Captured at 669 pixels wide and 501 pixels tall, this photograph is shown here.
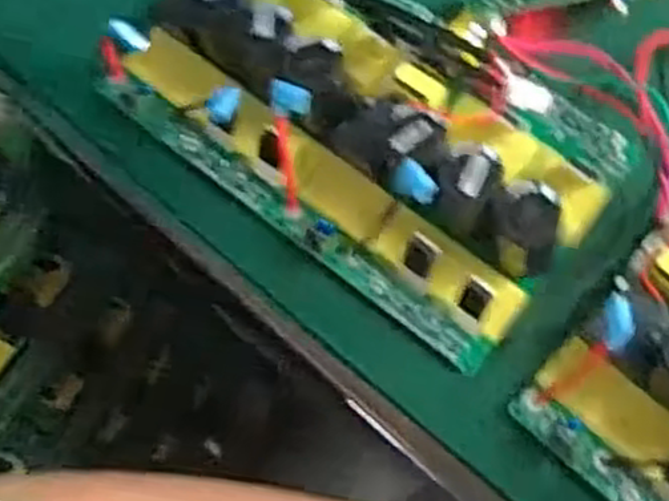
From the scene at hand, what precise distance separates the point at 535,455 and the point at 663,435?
0.057m

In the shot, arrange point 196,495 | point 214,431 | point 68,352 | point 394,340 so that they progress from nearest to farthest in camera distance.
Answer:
point 196,495 < point 394,340 < point 68,352 < point 214,431

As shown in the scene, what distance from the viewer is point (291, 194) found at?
0.465 m

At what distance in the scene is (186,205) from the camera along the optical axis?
50.3 centimetres

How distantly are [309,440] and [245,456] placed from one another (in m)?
0.072

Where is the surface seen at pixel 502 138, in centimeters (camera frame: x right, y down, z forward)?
(8.3, -5.6, 46.7)

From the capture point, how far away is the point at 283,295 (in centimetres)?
48.3

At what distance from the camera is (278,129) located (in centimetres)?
44.6

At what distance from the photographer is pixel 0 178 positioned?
0.593 metres

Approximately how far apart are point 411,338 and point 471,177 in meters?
0.088

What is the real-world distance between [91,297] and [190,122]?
320 millimetres

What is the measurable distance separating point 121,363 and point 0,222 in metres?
0.270

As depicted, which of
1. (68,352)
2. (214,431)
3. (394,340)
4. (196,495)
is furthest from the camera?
(214,431)

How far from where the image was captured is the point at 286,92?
0.434 metres

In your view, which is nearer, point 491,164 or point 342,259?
point 491,164

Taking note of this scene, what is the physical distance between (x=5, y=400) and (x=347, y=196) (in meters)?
0.368

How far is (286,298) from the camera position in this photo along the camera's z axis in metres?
0.483

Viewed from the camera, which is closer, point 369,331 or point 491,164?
point 491,164

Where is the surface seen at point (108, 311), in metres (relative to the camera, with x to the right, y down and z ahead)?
(-0.181, 0.049, 0.801)

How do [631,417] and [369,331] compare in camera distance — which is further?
[369,331]

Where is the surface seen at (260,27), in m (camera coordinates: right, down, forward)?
(-0.034, -0.104, 0.447)

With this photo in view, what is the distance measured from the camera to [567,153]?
455 mm

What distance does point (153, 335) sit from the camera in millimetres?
869
